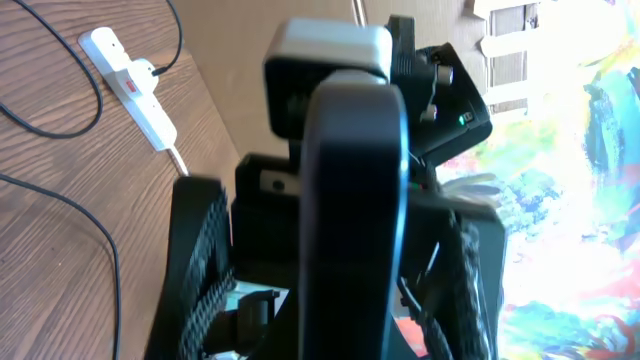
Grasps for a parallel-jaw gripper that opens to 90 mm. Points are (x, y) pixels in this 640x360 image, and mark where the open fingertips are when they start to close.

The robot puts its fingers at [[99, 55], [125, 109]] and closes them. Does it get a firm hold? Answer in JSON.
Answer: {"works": false, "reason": "slips"}

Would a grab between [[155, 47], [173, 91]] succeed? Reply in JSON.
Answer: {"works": true}

